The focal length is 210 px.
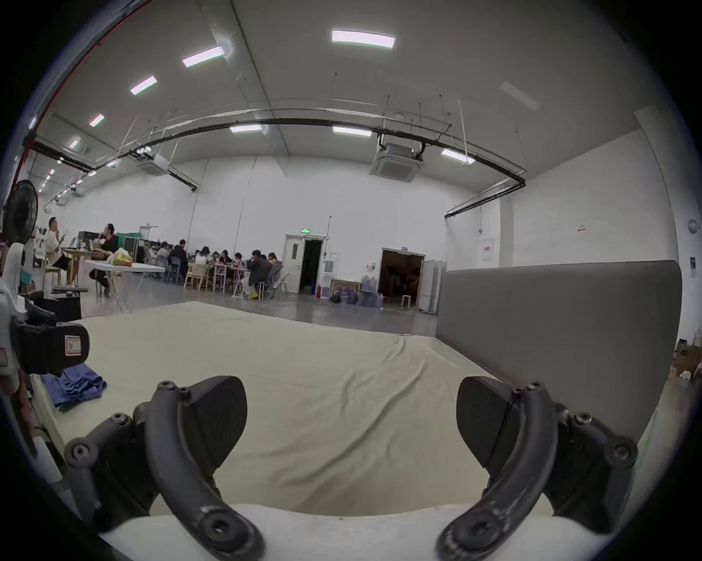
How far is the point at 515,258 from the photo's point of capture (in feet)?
20.532

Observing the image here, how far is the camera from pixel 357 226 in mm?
7269

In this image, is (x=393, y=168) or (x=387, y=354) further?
(x=393, y=168)

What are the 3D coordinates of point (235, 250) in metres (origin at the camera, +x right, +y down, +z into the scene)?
(-4.313, -1.132, 6.943)

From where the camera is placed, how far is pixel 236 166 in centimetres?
684.0

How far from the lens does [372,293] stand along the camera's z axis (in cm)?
661.7

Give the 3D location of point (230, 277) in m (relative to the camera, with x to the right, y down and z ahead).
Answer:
(-3.522, -0.085, 5.457)

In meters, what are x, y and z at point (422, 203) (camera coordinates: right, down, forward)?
(2.783, -2.997, 7.420)

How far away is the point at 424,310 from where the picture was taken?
22.250 ft

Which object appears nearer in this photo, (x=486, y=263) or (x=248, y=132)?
(x=248, y=132)

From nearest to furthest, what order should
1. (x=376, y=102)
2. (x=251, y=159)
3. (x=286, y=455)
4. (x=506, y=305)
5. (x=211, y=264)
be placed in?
(x=286, y=455)
(x=506, y=305)
(x=376, y=102)
(x=211, y=264)
(x=251, y=159)

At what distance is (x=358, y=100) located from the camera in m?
3.896

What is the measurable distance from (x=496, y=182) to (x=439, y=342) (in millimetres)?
8342

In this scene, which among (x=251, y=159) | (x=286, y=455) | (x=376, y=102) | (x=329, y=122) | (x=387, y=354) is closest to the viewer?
(x=286, y=455)

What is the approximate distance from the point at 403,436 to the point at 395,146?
4.439m

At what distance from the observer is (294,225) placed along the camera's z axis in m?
7.116

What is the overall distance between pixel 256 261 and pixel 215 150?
598.1 centimetres

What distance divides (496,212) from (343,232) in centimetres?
606.0

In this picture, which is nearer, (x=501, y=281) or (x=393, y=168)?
(x=501, y=281)

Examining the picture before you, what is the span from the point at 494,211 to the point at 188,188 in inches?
505.48

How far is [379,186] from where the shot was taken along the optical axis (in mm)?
7271

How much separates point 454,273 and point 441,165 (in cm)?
710.0

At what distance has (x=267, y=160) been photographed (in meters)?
6.943
